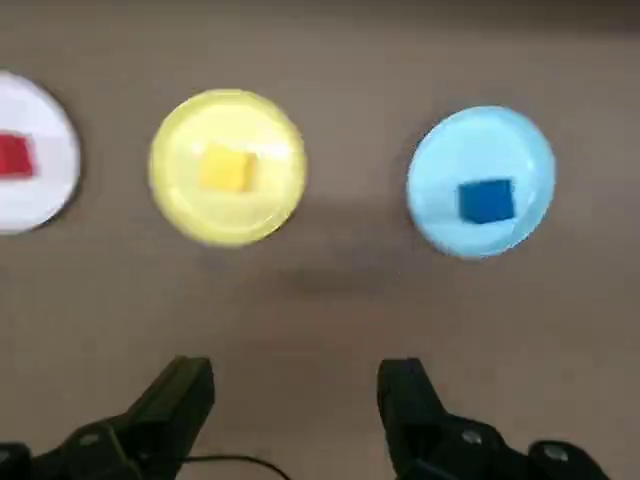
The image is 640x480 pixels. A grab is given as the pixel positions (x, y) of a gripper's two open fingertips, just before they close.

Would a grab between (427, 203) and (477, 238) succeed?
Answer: No

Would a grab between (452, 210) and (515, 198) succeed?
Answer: Yes

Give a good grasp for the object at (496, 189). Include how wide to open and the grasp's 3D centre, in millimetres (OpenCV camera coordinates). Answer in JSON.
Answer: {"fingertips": [[463, 223], [506, 176]], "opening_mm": 78, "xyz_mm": [202, -55, 483]}

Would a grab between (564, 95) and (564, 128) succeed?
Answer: No

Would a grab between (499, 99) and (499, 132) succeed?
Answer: Yes

